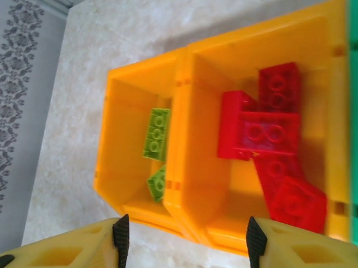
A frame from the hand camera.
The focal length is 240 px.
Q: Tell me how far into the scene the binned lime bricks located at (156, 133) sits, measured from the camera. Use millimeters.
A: Maybe 307 millimeters.
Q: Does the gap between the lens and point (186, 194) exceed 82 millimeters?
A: yes
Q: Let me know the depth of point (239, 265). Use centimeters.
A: About 23.1 centimeters.
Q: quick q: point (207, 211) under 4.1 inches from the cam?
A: no
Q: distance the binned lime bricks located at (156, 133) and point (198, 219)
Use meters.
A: Looks like 0.134 meters.
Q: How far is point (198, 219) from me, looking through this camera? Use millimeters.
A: 205 millimeters.
